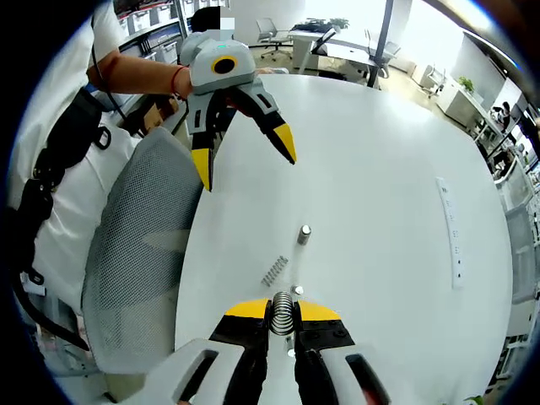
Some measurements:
From the lens, the surface at (348,181) is about 332 mm away.
Of the surface at (166,111) and the surface at (175,245), the camera is closer to the surface at (175,245).
The real-world distance between the surface at (175,245) and the surface at (168,141) is approximately 197 mm.
The surface at (399,181) sits 333 mm from the camera.
In the real scene, the surface at (399,181) and the surface at (289,193) are separated by 256 mm, point to point.
The surface at (348,181) lies at a distance from the surface at (166,111) of about 1981 mm.
The surface at (202,266) sits 275 mm from the camera.
The surface at (289,193) sits 324 mm from the camera.
